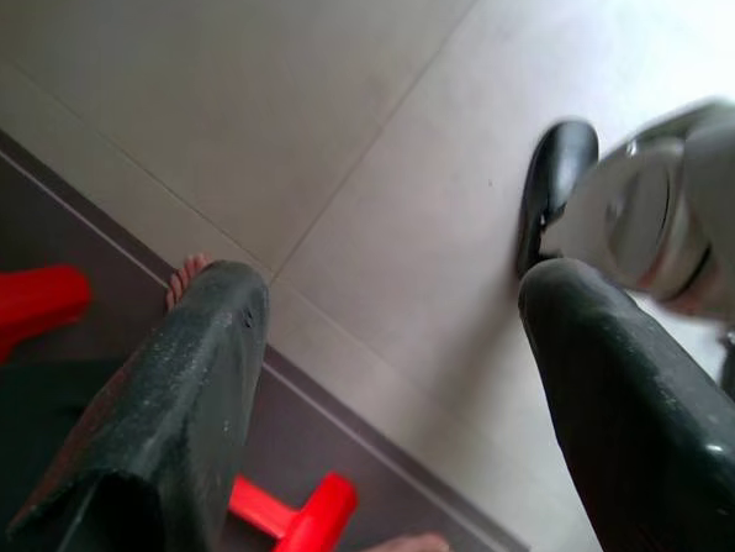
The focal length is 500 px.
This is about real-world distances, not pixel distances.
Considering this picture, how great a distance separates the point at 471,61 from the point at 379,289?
0.304 metres

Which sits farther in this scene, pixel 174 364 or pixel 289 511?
pixel 289 511

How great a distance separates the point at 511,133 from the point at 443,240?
152 mm

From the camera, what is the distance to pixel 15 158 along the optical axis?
73.3cm

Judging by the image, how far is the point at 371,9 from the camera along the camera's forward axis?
1.954ft

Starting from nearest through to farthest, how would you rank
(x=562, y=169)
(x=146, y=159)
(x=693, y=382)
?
1. (x=693, y=382)
2. (x=562, y=169)
3. (x=146, y=159)

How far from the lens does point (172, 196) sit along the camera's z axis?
0.691m

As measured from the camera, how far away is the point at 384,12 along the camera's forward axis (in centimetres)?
59.4

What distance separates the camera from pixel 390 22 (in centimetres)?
59.5

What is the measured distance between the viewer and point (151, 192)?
2.286 feet

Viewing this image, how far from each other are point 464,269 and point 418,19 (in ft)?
1.015

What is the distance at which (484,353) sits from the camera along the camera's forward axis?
0.655 meters

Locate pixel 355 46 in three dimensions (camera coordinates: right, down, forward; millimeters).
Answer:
(-14, -282, 607)

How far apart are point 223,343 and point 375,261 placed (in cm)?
58.7

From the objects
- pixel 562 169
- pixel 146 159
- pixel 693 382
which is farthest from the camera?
pixel 146 159

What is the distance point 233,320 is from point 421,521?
732 mm

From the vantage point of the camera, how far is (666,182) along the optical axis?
22.8 cm

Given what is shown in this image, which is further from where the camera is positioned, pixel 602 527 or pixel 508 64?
pixel 508 64

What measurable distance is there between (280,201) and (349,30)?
0.231 meters

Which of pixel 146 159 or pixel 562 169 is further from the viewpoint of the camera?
pixel 146 159

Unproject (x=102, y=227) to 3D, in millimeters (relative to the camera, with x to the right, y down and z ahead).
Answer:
(-385, -70, 721)

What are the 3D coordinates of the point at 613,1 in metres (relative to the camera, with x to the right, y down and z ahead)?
(0.277, -0.309, 0.554)

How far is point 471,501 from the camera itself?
2.302 ft
